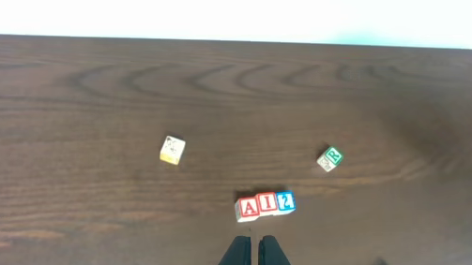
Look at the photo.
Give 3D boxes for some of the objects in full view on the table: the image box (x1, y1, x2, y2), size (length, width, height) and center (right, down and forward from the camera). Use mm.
- white letter block: [235, 198, 260, 223], [33, 33, 30], [15, 122, 469] mm
- white letter block: [160, 136, 186, 165], [34, 30, 31], [-100, 31, 488] mm
- white letter block: [317, 147, 343, 172], [31, 31, 31], [170, 51, 548] mm

